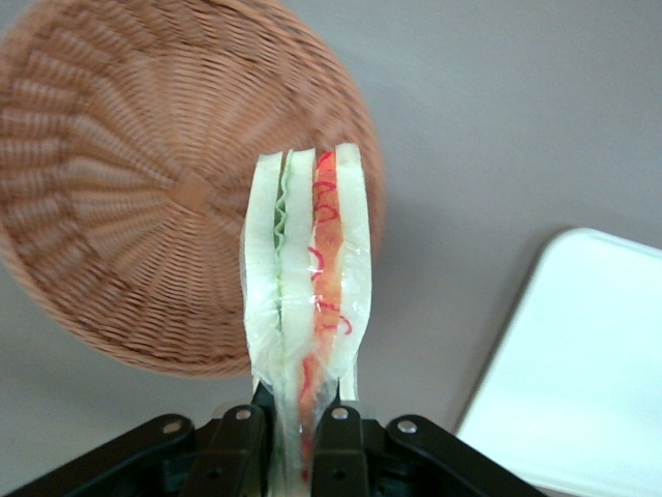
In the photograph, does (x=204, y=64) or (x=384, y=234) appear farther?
(x=384, y=234)

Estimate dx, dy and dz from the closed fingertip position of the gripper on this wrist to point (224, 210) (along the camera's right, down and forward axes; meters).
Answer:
(-0.077, -0.088, 0.166)

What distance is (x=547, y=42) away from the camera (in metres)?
0.304

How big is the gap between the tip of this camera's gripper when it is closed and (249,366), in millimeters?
174

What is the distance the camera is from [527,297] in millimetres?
360

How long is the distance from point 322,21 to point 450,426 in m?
0.390

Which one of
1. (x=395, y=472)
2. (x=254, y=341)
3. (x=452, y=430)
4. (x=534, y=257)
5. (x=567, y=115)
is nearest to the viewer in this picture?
(x=395, y=472)

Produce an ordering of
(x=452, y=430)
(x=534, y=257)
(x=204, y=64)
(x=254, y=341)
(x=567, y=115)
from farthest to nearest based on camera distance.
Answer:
1. (x=452, y=430)
2. (x=534, y=257)
3. (x=567, y=115)
4. (x=204, y=64)
5. (x=254, y=341)

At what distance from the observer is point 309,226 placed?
157 mm

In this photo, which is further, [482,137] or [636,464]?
[636,464]

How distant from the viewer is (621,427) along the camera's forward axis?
405mm

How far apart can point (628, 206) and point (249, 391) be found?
385 mm

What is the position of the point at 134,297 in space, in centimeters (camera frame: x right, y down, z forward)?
(-17.5, 3.8, 35.1)

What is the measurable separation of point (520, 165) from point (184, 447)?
323 mm

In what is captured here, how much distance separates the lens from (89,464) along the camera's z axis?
0.094 metres

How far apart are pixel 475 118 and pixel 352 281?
0.777ft

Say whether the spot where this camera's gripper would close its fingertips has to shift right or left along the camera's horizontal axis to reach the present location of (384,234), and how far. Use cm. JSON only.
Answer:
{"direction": "right", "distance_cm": 5.6}

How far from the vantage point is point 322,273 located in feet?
0.481

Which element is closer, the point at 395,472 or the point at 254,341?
the point at 395,472

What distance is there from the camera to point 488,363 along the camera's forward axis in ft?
1.271

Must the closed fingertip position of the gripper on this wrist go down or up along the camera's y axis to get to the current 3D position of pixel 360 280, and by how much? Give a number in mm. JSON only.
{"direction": "up", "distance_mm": 43}

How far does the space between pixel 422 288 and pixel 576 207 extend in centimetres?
14.8

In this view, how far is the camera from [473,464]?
94 millimetres

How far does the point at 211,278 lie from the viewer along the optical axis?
349 mm

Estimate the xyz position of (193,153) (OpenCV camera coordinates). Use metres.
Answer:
(-0.111, -0.079, 0.316)

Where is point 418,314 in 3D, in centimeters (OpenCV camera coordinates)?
(7.9, 5.6, 37.3)

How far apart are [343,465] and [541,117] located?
32.5cm
